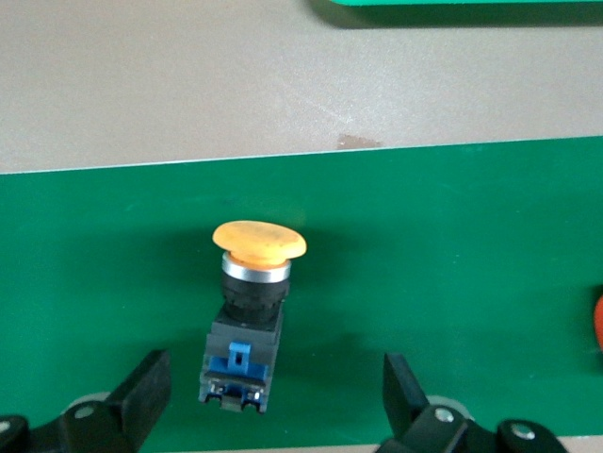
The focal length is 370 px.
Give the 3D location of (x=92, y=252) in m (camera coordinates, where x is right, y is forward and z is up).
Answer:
(-0.102, 0.175, -0.012)

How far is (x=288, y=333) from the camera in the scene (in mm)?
179

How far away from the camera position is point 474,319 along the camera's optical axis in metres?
0.176

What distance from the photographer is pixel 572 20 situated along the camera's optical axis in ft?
0.724

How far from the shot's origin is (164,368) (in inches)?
5.69

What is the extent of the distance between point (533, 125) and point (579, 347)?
5.35 inches

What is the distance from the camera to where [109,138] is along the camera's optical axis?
0.238 m

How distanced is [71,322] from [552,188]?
24.1 centimetres

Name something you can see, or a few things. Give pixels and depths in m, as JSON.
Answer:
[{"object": "orange-yellow button", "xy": [247, 320], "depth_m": 0.146}]

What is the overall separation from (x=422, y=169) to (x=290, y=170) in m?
0.061

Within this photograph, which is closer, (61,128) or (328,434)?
(328,434)

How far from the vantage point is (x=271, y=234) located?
0.524 ft

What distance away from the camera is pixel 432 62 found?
0.743 ft

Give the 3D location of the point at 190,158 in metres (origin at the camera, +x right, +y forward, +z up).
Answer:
(-0.074, 0.239, 0.046)

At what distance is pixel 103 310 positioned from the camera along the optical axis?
0.179 meters

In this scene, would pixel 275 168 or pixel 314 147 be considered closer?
pixel 275 168

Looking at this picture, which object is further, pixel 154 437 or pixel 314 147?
pixel 314 147

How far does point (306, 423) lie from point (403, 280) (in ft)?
0.289
